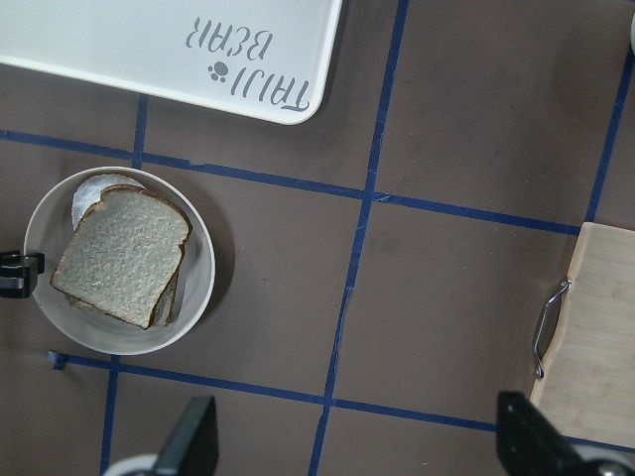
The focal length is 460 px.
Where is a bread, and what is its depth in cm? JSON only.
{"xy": [120, 262], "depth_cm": 45.7}
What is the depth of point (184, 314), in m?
0.497
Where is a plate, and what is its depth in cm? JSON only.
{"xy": [102, 332], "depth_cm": 50.5}
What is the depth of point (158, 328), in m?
0.504
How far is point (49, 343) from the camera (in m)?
0.517
